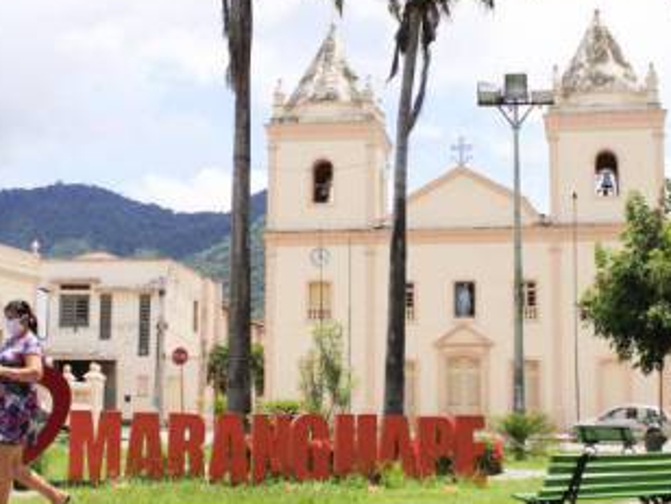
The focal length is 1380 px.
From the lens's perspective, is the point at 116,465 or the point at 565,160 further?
the point at 565,160

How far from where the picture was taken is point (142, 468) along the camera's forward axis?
17390mm

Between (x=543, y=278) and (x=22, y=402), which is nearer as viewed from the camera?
(x=22, y=402)

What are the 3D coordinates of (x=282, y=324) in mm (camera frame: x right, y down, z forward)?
(-2370, 3163, 61486)

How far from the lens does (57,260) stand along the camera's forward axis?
6871 cm

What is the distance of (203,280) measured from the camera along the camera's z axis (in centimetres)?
7734

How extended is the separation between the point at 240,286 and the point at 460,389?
37108mm

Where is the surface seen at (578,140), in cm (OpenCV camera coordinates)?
(1029, -472, 5852)

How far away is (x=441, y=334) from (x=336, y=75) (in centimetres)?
1227

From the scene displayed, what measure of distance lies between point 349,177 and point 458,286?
6844mm

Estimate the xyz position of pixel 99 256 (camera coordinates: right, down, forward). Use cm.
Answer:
(-1189, 21, 6941)

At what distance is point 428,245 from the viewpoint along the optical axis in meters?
61.7

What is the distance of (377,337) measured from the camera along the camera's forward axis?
60584 mm

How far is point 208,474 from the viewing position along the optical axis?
57.6ft

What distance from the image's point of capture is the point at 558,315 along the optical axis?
2316 inches

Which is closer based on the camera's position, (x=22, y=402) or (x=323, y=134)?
(x=22, y=402)

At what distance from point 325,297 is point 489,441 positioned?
130ft

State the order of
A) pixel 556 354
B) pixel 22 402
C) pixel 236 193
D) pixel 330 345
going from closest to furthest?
pixel 22 402 < pixel 236 193 < pixel 330 345 < pixel 556 354

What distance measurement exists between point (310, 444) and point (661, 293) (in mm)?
16131

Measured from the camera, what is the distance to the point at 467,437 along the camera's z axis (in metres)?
19.4

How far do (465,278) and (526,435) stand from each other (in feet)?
98.2

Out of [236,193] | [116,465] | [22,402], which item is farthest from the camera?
[236,193]

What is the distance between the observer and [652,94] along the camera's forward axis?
57789 mm
